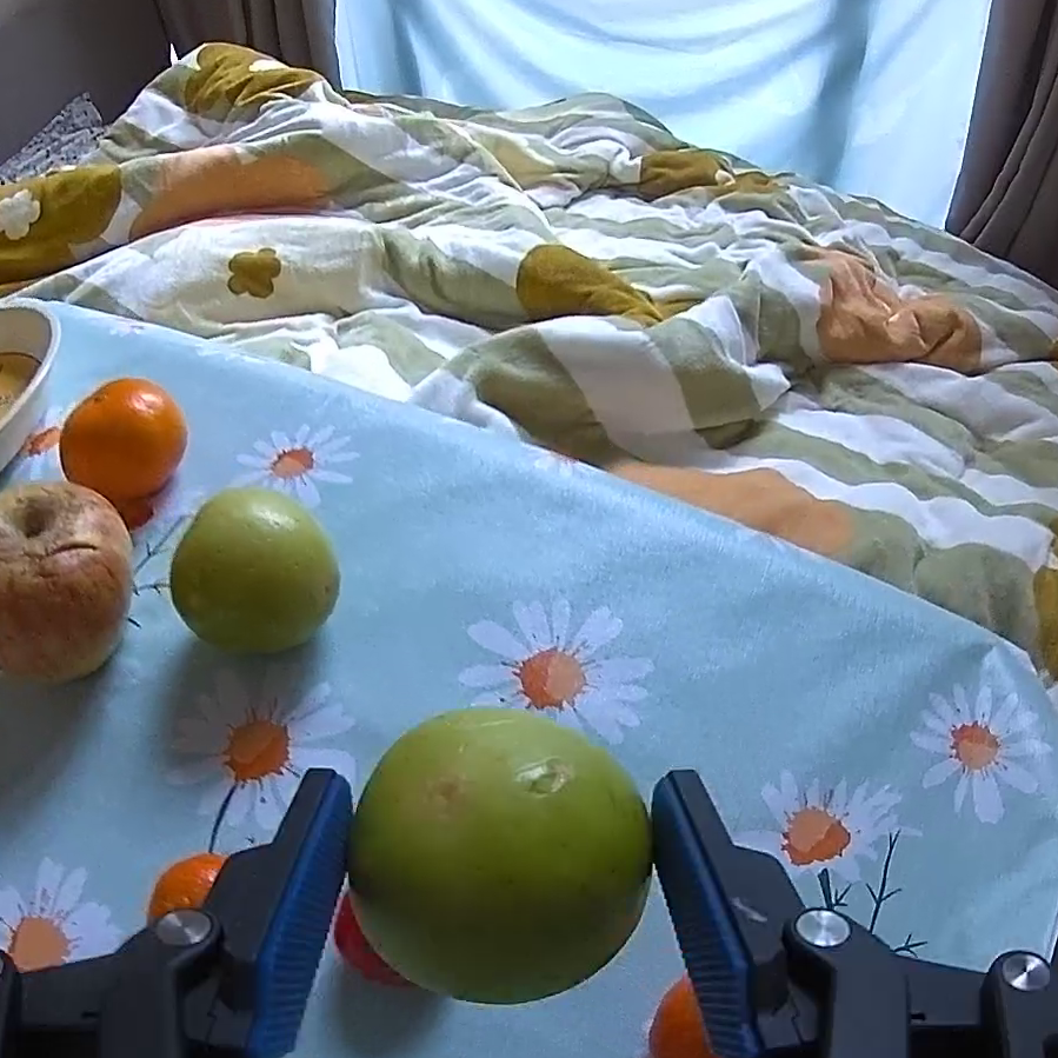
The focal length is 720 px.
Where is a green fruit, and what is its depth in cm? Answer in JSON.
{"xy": [497, 837], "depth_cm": 9.9}
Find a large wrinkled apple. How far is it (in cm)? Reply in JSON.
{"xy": [39, 572], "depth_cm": 19.2}
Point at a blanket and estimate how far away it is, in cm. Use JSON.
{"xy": [778, 354], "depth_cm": 63.0}
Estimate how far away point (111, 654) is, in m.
0.24
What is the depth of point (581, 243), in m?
0.80
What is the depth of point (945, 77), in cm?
84.5
